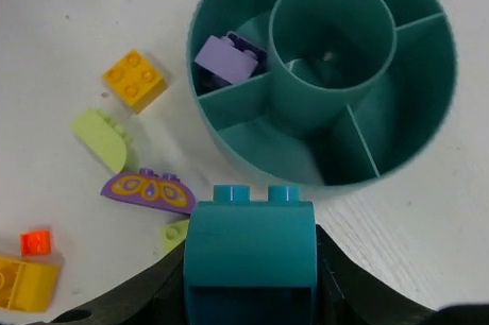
1. Suppose the yellow brick @ (132, 78) and the turquoise arched lego @ (250, 268) swapped spots. In the image, which side of the yellow brick @ (132, 78) would the turquoise arched lego @ (250, 268) then be on: right or left?
left
2. Tap the turquoise arched lego @ (250, 268) on its right side, camera view. Does the turquoise arched lego @ (250, 268) end up closer or farther, relative to the yellow brick @ (132, 78)?
closer
3. Which vertical edge of the picture, right or left, is furthest from the small round teal plastic dish @ (352, 96)?
left
